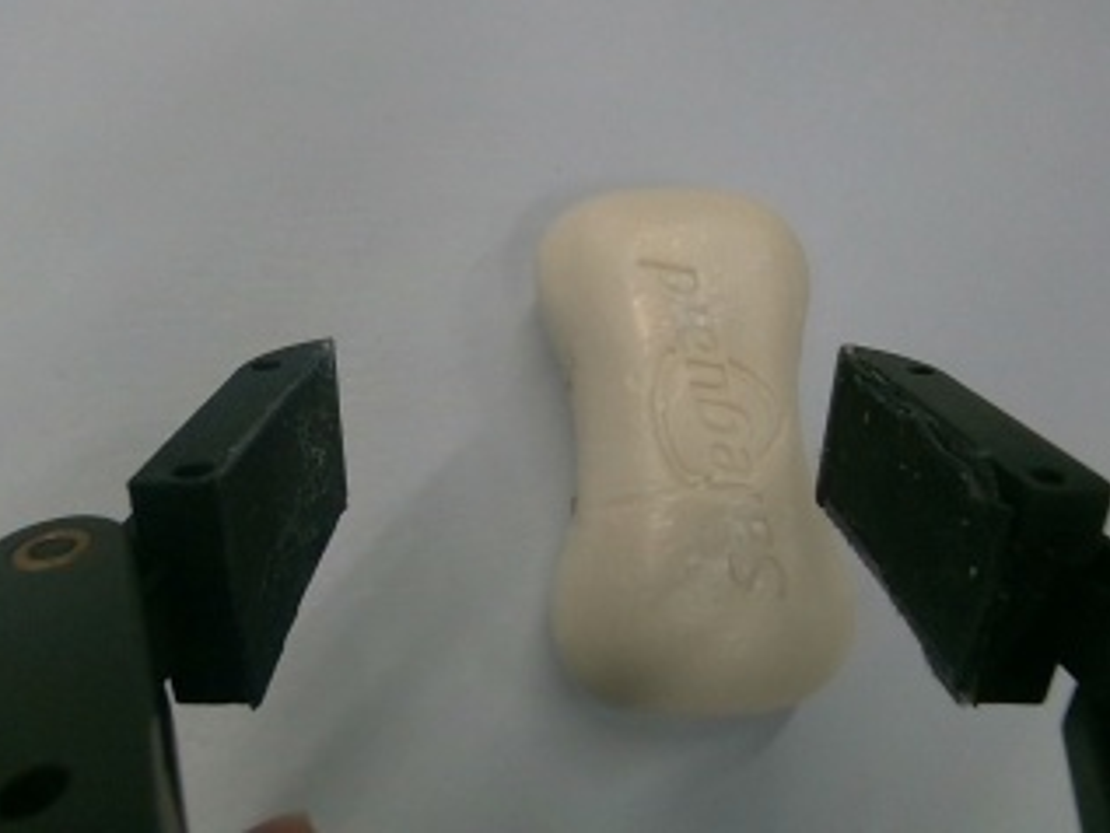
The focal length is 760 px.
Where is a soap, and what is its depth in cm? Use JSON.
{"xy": [691, 456], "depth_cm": 12.4}
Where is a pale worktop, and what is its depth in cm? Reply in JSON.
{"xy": [57, 169], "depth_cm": 16.0}
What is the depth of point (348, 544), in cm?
14.6
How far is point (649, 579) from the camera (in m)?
0.121
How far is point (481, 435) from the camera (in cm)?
15.4
